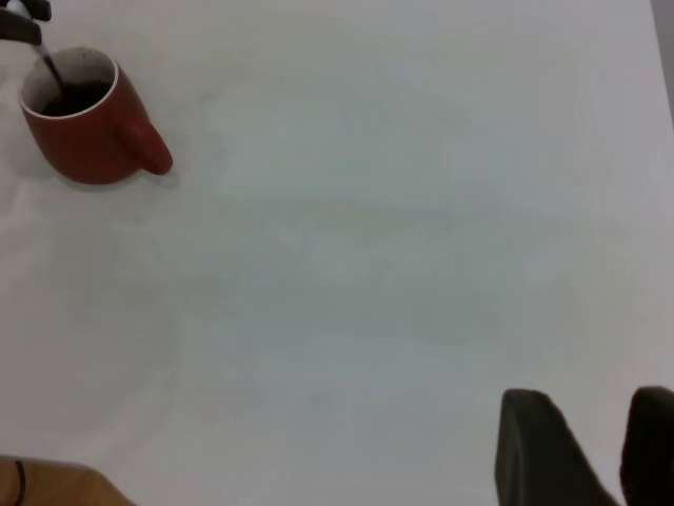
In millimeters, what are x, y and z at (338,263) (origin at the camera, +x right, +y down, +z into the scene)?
(6, 4, 537)

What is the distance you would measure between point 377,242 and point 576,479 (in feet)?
1.50

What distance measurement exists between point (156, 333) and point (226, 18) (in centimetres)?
35.8

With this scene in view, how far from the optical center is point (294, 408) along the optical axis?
47.8cm

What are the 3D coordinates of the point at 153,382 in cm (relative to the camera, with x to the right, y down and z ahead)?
(-13.5, 9.4, 49.0)

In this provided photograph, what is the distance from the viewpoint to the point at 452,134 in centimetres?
60.1

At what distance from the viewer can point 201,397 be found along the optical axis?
1.586 ft

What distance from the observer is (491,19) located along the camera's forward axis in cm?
67.4

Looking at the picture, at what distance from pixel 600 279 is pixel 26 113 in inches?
18.85

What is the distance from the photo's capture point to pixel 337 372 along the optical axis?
491mm

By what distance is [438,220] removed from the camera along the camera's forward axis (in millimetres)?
556

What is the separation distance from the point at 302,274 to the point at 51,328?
0.20 meters

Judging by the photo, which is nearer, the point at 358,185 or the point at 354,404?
the point at 354,404

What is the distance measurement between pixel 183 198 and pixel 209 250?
0.197 ft

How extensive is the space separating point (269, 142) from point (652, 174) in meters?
0.35

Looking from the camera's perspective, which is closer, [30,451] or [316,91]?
[30,451]

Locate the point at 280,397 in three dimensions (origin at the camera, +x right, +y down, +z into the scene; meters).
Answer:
(-0.038, 0.105, 0.482)

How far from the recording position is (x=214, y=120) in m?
0.61

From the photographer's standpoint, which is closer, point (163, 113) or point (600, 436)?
point (600, 436)

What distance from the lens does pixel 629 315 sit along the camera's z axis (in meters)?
0.51

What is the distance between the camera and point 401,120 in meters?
0.61
